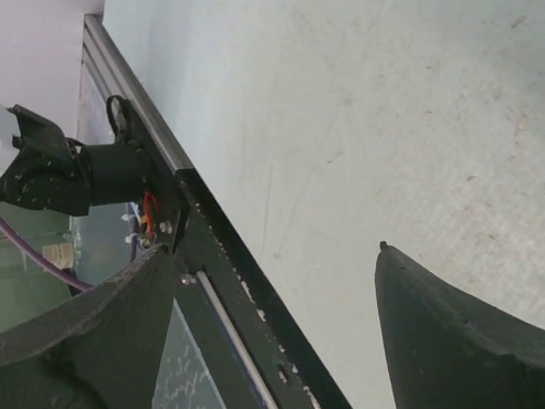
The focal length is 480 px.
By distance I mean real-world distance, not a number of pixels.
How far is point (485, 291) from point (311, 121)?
5.46 inches

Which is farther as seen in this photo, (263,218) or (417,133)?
(263,218)

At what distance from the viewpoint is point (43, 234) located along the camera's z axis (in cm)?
86.1

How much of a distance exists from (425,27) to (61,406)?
0.204 meters

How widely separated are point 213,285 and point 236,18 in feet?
0.734

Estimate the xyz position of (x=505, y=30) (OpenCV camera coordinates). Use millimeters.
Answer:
(90, -67, 180)

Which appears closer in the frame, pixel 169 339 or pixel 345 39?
pixel 345 39

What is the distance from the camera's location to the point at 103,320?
0.289 feet

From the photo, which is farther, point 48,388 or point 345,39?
point 345,39

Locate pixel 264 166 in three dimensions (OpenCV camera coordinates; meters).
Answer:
(-0.005, -0.027, 0.333)

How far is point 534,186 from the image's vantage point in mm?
178

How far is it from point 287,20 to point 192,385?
36.0 cm

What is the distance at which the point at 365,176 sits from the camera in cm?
25.3

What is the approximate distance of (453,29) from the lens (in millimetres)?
199

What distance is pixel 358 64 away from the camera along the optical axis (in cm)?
24.7

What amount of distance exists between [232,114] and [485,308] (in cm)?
29.3

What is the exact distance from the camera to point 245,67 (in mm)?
339

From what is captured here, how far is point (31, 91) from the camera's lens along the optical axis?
0.719 m

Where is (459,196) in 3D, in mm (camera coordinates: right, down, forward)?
(81, -4, 206)

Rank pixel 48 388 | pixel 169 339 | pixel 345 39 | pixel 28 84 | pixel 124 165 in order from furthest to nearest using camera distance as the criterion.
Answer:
pixel 28 84 → pixel 169 339 → pixel 124 165 → pixel 345 39 → pixel 48 388

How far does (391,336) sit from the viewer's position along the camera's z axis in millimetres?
125

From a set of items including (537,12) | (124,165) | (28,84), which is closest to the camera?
(537,12)

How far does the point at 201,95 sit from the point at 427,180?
239mm
